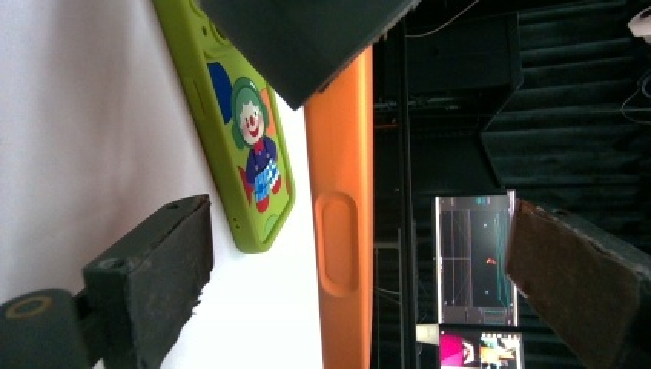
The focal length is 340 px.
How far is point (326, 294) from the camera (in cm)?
7.4
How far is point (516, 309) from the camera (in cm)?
164.0
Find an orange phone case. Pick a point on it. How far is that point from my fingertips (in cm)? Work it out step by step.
Where the fingertips would meet: at (351, 204), depth ≈ 11.2 cm
Orange phone case: at (346, 231), depth ≈ 6.7 cm
Ahead = object depth - fingertip depth = 6.7 - 11.2 = -4.5 cm
Right of the fingertips ≈ -0.5 cm
Down from the fingertips ≈ 0.3 cm
Straight-line distance = √(ahead² + right² + down²) = √((-4.5)² + (-0.5)² + 0.3²) = 4.5 cm
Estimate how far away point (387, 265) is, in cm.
184.0
